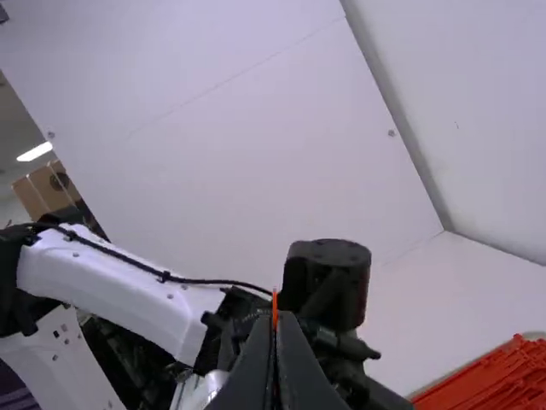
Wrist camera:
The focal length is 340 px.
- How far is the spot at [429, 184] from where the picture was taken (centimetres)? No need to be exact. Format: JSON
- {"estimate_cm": 88}
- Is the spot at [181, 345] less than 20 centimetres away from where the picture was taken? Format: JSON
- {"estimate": false}
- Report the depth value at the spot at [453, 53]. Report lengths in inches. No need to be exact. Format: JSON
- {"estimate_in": 23}
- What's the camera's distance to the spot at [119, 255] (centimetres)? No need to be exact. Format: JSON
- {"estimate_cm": 32}
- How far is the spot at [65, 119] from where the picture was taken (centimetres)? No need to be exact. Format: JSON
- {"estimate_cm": 79}
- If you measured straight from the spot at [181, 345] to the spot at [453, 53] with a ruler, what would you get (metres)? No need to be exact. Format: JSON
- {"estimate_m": 0.64}
